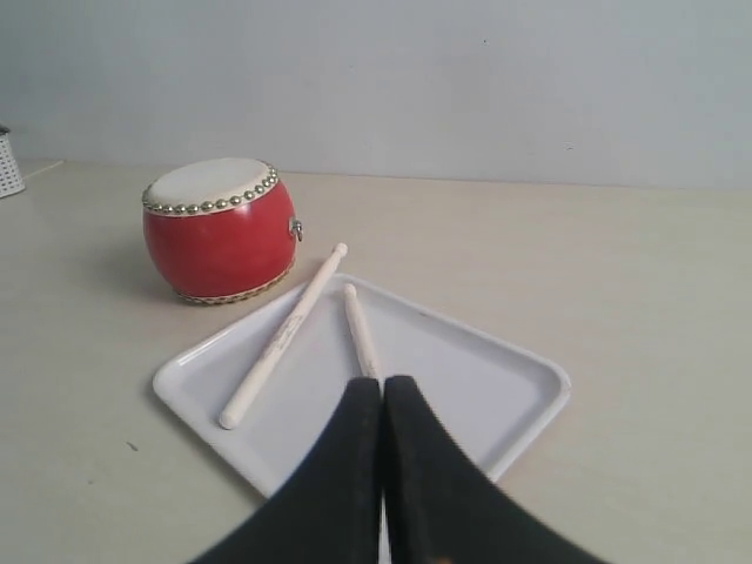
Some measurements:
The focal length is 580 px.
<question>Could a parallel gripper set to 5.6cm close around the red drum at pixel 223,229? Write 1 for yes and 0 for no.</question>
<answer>0</answer>
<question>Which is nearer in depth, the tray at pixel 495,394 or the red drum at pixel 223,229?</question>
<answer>tray</answer>
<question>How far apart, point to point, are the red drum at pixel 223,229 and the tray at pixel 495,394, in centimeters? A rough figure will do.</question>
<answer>26</answer>
